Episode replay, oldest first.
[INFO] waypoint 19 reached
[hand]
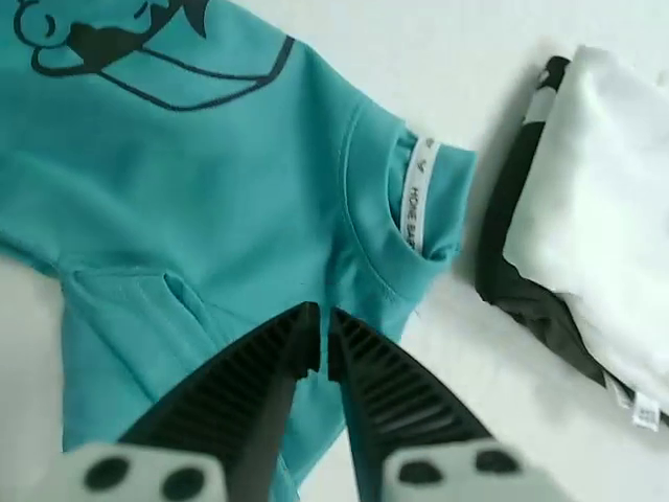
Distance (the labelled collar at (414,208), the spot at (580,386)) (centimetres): 13.4
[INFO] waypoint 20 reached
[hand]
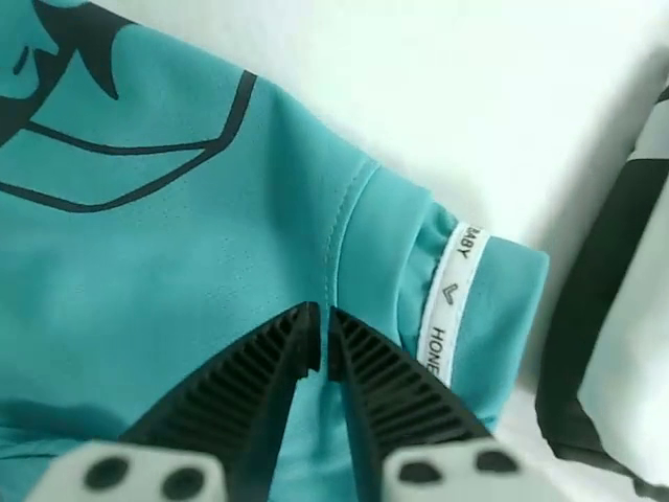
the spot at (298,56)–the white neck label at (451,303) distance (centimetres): 9.3
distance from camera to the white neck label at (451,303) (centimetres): 14.5
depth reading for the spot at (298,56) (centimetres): 15.3
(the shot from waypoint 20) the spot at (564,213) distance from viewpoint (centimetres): 16.8
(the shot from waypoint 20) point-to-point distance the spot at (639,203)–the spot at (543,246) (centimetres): 3.2
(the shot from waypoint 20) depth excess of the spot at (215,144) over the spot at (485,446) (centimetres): 7.0
